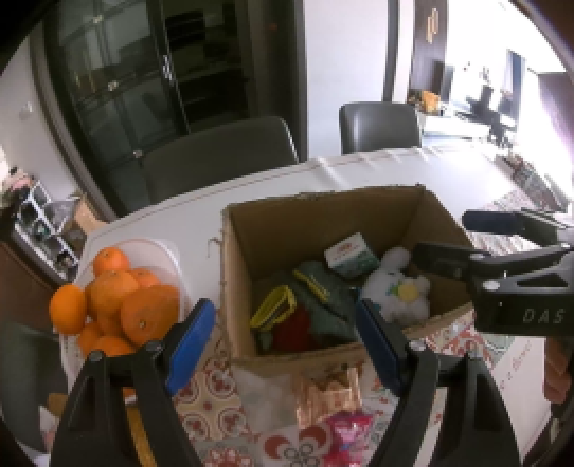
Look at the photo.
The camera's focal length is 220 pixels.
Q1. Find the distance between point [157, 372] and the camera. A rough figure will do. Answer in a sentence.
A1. The camera is separated from point [157, 372] by 6 cm.

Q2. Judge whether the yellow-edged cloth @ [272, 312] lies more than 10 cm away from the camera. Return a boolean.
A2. True

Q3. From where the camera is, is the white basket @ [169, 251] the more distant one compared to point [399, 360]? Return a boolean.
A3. True

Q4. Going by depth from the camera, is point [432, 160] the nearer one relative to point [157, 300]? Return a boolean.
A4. False

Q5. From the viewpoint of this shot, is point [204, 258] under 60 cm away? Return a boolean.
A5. True

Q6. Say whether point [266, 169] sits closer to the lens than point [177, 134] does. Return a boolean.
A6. True

